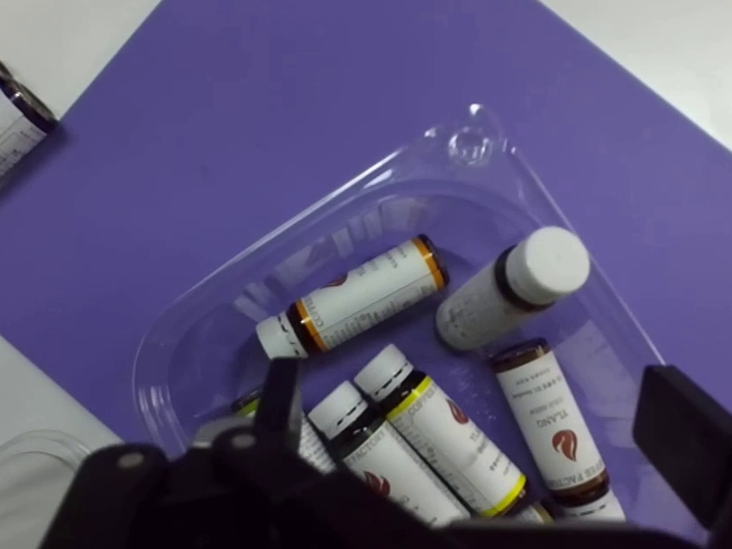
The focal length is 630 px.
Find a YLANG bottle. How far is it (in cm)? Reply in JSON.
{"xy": [549, 421], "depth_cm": 23.9}
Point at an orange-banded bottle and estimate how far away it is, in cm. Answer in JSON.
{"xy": [372, 297], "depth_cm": 24.6}
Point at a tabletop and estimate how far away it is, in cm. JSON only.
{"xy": [7, 361], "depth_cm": 27.3}
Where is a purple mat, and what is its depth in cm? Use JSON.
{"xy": [247, 112], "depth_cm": 27.4}
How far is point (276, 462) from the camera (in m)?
0.109
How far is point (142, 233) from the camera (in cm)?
27.3
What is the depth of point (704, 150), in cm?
27.0
